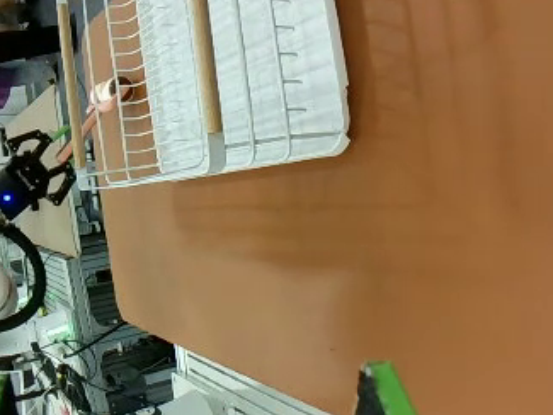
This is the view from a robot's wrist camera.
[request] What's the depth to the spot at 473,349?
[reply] ~18.2 inches
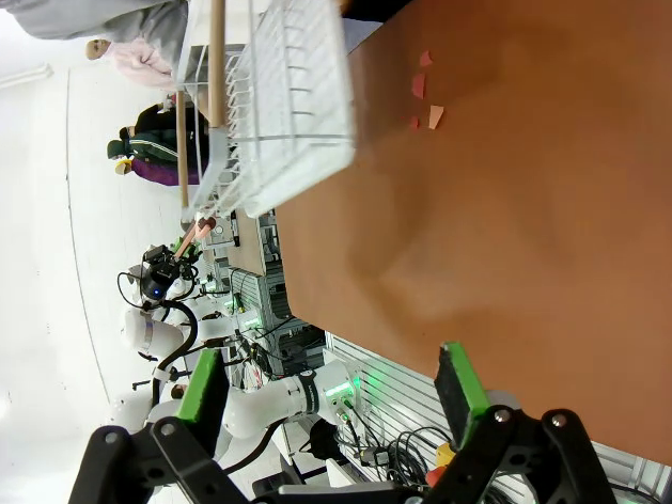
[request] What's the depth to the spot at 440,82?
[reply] ~19.1 inches
